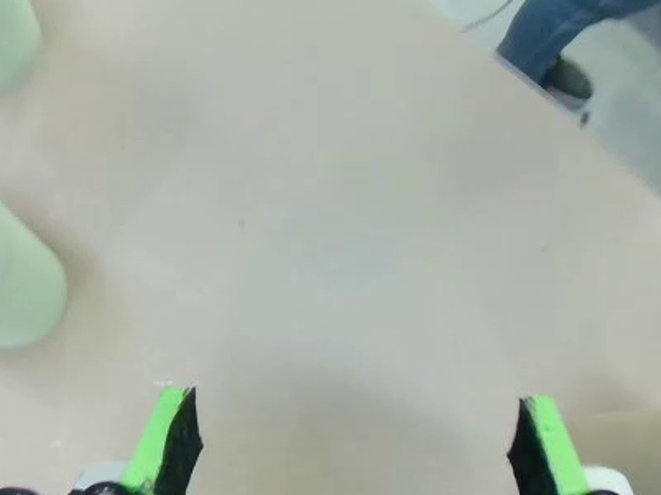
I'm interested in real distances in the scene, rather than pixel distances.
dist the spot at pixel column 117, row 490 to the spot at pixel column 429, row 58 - 36.3 centimetres.
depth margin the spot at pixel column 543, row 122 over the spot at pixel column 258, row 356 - 5.4 centimetres.
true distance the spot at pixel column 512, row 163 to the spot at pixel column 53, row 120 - 30.8 centimetres.
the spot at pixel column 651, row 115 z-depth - 148.9 centimetres.
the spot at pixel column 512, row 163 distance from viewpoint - 38.4 centimetres.
